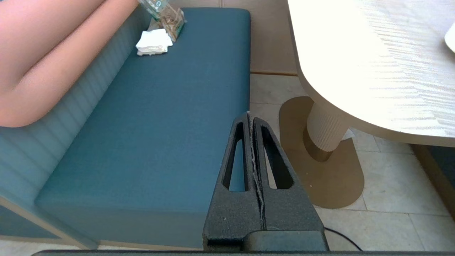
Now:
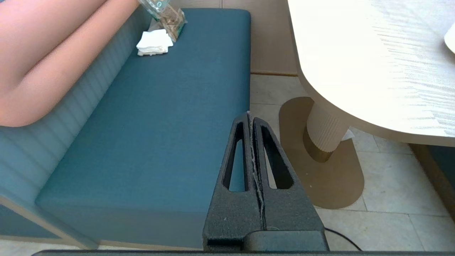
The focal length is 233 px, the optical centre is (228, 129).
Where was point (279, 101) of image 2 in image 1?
[279, 100]
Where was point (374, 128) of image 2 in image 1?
[374, 128]
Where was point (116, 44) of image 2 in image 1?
[115, 44]
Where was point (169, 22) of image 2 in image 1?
[168, 22]
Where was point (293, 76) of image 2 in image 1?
[293, 76]
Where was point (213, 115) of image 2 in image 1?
[213, 115]
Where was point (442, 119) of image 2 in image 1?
[443, 119]
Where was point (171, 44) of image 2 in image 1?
[171, 43]
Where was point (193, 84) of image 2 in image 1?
[192, 83]
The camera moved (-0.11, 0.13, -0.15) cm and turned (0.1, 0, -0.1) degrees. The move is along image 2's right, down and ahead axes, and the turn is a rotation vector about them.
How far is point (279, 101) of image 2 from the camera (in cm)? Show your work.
Same point in image 1: (279, 100)
Lens distortion: small
Without the rotation = (279, 100) rotated by (-0.1, 0, 0.1) degrees = (279, 101)
Parallax in x = 279 - 279 = 0 px, too small to triangulate
Estimated depth ~ 148.1 cm
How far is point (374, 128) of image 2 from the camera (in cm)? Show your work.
Same point in image 1: (374, 128)
Lens distortion: small
Without the rotation = (374, 128) rotated by (-0.1, 0, 0.1) degrees = (374, 129)
Parallax in y = 129 - 128 = 1 px, too small to triangulate
Estimated depth ~ 34.6 cm
